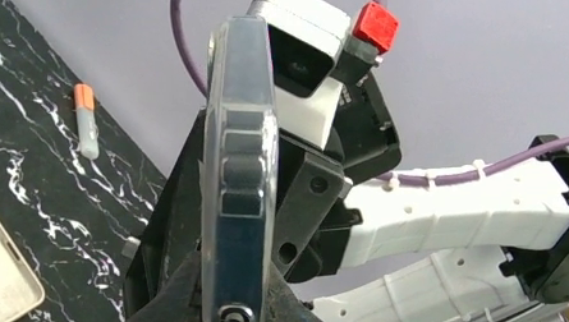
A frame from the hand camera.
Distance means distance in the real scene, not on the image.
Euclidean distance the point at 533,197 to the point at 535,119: 0.350 metres.
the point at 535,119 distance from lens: 0.740 metres.
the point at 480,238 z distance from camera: 0.433 metres.
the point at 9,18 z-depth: 0.687 metres.
